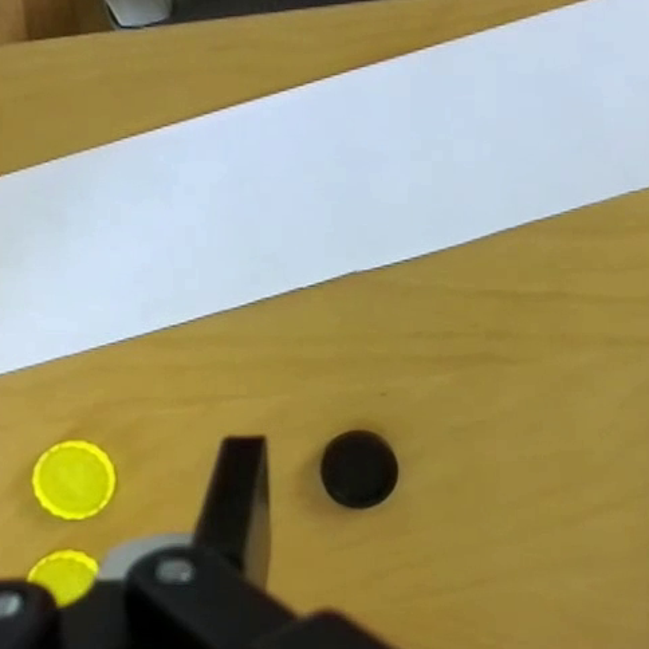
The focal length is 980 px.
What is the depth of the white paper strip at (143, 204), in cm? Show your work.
Physical span ≈ 7.4 cm
Edge pixels: (124, 139), (179, 322)
Span in the image = √((179 - 124)² + (322 - 139)²) = 191 px
Distance = focal length · physical span / span in the image = 980 · 7.4 / 191 = 38.0 cm
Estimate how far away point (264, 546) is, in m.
0.15
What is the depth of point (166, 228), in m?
0.39
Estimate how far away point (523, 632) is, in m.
0.42
